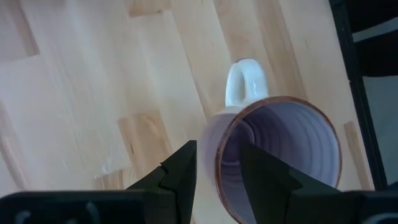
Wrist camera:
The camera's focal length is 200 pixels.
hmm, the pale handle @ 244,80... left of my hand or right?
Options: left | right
right
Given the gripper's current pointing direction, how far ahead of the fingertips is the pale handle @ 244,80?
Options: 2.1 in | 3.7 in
2.1 in
